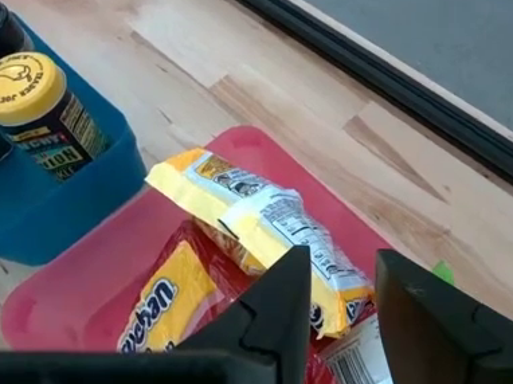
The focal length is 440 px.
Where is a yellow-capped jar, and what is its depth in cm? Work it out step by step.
Pixel: (27, 102)
Opposite edges: (11, 136), (69, 91)
Apparent span = sqrt((69 - 11)^2 + (136 - 91)^2) = 73 px
True span: about 4.4 cm
Distance from the camera = focal length * true span / apparent span = 440 * 4.4 / 73 = 26.5 cm
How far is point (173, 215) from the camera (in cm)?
30.1
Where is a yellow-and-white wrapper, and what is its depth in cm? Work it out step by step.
Pixel: (251, 210)
Opposite edges: (184, 152), (359, 313)
Apparent span = sqrt((359 - 184)^2 + (313 - 152)^2) = 238 px
True span: about 11.6 cm
Distance from the camera = focal length * true span / apparent span = 440 * 11.6 / 238 = 21.4 cm
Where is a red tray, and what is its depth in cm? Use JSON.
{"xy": [66, 309], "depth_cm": 27.8}
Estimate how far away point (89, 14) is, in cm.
44.2
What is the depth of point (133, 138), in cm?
30.4
